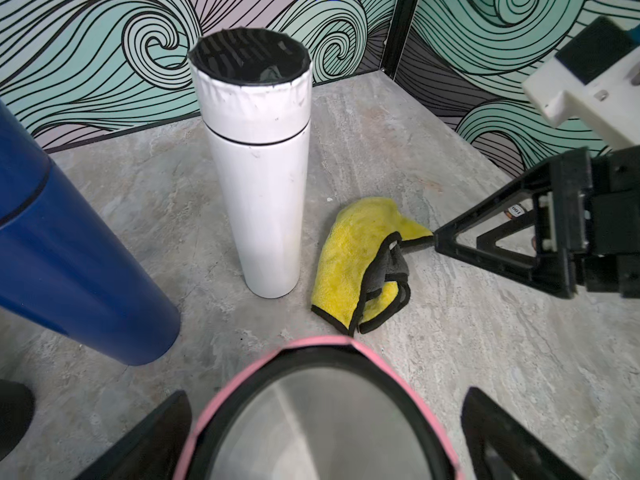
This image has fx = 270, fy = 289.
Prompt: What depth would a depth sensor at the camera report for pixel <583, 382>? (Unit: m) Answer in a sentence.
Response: I'd say 0.294 m.

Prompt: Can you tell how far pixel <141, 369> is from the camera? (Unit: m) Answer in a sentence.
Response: The depth is 0.260 m.

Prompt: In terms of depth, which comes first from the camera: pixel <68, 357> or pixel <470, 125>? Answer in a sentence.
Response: Pixel <68, 357> is the nearer one.

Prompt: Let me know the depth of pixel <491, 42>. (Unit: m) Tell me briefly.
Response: Approximately 0.479 m.

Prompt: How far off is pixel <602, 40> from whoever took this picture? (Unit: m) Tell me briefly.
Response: Maybe 0.154 m.

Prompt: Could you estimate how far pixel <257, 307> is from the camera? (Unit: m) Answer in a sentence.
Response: It's roughly 0.305 m from the lens.

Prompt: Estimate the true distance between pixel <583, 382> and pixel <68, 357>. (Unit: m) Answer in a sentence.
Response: I'd say 0.542 m.

